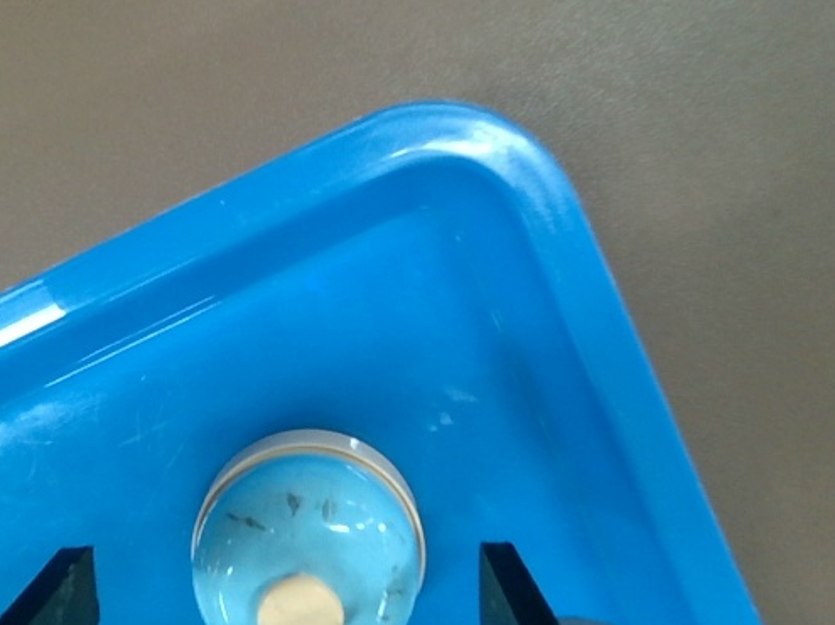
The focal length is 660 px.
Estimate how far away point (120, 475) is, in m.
0.190
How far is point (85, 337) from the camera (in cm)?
17.1
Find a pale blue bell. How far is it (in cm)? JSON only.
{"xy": [311, 553], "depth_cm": 15.3}
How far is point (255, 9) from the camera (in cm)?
18.0
